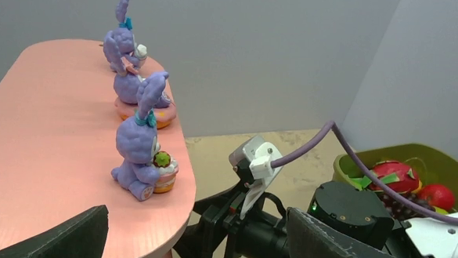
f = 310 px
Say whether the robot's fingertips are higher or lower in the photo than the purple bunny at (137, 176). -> In the photo, the robot's fingertips appear lower than the purple bunny at (137, 176).
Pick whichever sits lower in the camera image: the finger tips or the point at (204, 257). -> The point at (204, 257) is lower in the camera image.
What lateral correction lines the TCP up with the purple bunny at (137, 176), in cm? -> Around 4.4 centimetres left.
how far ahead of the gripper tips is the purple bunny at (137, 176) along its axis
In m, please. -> Something like 0.056 metres.
